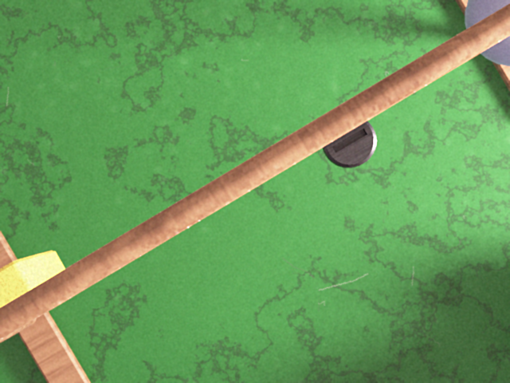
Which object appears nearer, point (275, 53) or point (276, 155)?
point (276, 155)

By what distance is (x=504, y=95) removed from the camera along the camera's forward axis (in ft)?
2.793

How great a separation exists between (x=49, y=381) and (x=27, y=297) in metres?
0.350

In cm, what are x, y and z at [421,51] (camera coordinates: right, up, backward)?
(14.5, 12.2, -85.1)

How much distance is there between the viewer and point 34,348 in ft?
2.750

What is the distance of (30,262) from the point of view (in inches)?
24.80

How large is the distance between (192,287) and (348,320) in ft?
0.457

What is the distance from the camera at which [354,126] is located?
0.513 m

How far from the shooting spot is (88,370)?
33.47 inches

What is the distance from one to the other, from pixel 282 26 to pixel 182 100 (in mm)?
109

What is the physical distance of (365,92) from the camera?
0.513 m

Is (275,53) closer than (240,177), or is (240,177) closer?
(240,177)

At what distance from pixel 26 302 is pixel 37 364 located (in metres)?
0.349

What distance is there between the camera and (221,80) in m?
0.851

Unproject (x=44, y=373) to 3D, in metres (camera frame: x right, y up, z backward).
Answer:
(-0.181, -0.157, -0.838)

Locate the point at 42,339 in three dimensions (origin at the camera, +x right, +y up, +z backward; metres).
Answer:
(-0.183, -0.127, -0.838)

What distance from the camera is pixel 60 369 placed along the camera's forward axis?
0.838m

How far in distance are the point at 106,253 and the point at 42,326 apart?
1.164ft

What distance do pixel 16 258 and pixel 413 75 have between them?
461 mm

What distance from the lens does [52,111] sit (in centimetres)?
85.1
